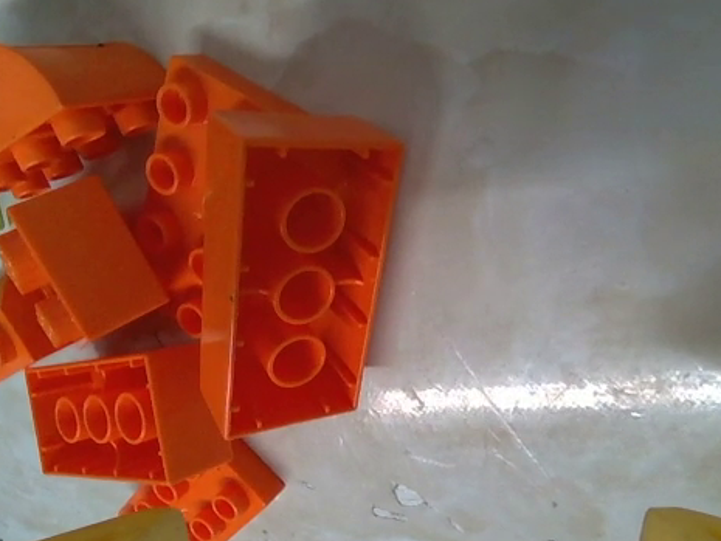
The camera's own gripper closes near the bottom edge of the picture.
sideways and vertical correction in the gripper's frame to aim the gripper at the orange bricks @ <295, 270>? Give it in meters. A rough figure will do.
0.02 meters left and 0.03 meters up.

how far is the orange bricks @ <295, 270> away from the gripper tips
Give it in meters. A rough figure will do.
Around 0.05 meters.

